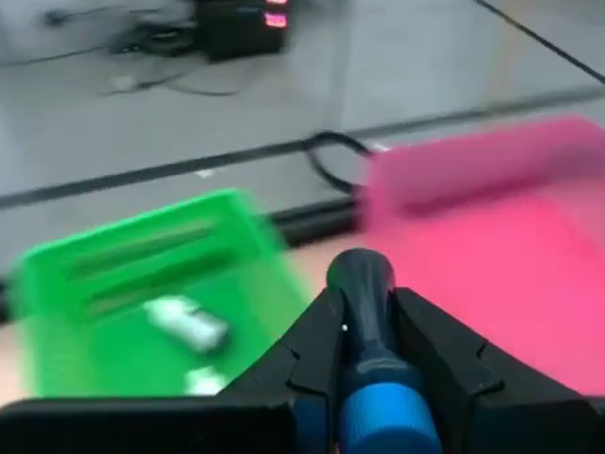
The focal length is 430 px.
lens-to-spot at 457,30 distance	2.64 m
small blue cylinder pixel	365,382
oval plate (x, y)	Can't see any oval plate
